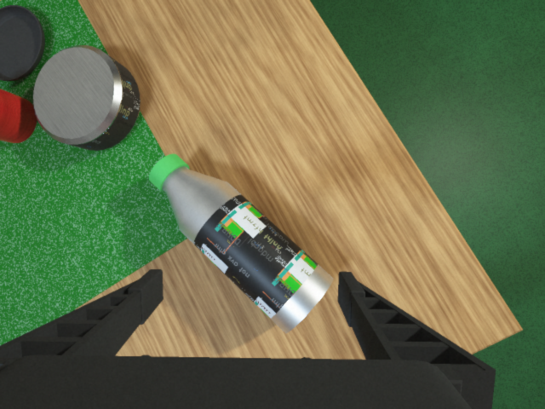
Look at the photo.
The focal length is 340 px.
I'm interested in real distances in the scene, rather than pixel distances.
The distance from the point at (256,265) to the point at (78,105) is 20.0 centimetres.
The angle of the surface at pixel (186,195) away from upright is 66°.
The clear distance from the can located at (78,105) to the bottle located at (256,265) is 5.8 centimetres.
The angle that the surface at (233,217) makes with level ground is 32°.
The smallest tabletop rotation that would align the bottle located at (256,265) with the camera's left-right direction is 42°.
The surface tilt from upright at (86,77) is 90°.
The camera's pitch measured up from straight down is 11°.
